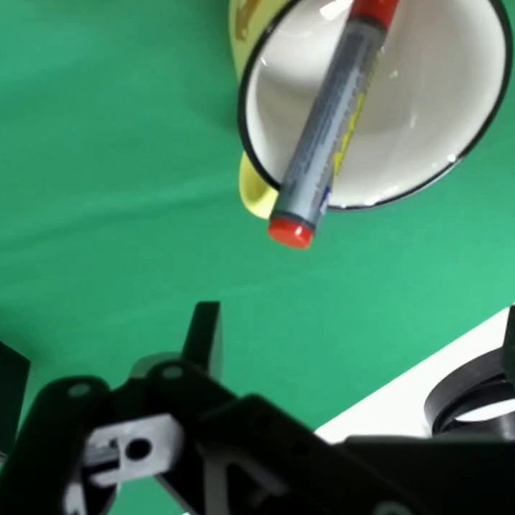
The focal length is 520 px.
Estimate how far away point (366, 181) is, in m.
0.214
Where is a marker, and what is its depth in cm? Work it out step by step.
Location: (328, 121)
Edge pixels: (311, 111), (350, 125)
Size in the image = √((350 − 311)² + (125 − 111)²) = 41 px
Physical size ≈ 1.4 cm
Distance = focal length × physical size ÷ size in the image = 520 × 1.4 ÷ 41 = 17.8 cm
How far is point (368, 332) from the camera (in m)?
0.453
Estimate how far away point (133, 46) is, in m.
0.242
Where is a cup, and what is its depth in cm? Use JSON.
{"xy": [425, 101], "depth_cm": 19.9}
